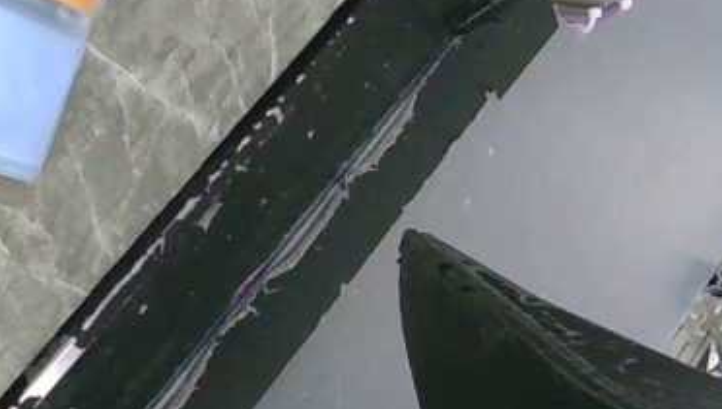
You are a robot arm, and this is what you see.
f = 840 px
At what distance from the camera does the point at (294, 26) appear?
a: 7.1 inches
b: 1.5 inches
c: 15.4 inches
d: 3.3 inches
c
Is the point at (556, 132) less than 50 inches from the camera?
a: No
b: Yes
b
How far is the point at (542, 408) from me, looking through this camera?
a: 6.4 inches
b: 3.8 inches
b
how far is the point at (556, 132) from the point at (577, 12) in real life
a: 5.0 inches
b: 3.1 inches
b
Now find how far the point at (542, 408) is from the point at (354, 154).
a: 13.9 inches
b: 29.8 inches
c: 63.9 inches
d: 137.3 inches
a
